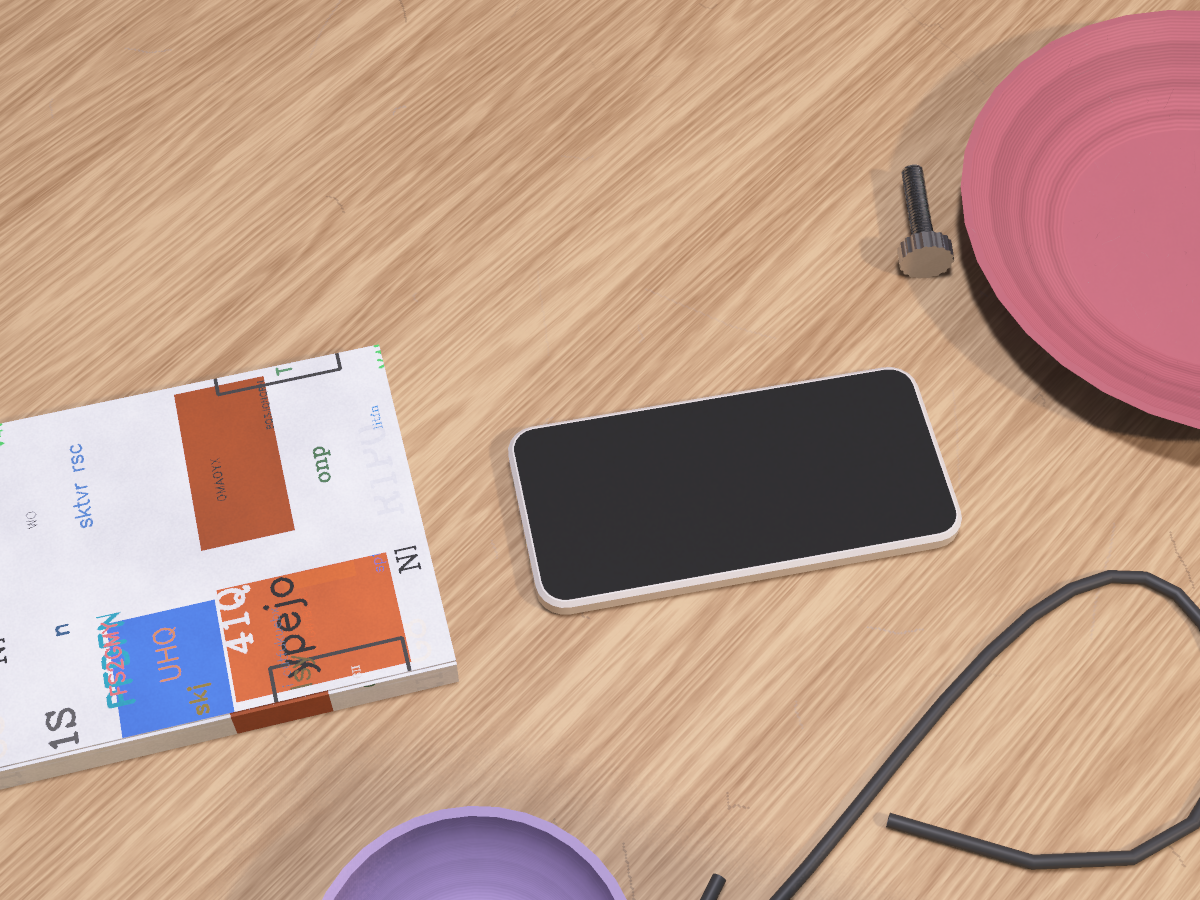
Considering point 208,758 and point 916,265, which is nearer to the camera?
point 208,758

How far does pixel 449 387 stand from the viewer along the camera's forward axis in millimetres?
648

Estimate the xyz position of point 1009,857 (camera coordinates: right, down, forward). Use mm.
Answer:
(121, 121, 561)

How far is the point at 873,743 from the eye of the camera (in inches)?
22.97

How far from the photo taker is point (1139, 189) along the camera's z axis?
0.689m

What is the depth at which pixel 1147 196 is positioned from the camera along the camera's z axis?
688 mm

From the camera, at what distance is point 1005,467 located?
0.634 metres

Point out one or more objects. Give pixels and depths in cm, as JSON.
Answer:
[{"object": "bolt", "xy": [923, 241], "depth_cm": 65.8}]

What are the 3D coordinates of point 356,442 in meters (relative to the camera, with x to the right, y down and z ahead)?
(-0.080, -0.002, 0.620)

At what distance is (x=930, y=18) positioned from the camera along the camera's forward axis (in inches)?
28.99

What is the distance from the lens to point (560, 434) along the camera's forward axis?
2.064ft

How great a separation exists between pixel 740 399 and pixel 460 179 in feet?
0.460

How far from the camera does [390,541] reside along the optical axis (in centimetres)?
60.1

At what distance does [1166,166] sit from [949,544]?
181mm

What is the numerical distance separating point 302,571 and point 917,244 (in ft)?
0.788

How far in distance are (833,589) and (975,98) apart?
0.714 ft

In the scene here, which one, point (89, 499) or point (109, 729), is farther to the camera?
point (89, 499)
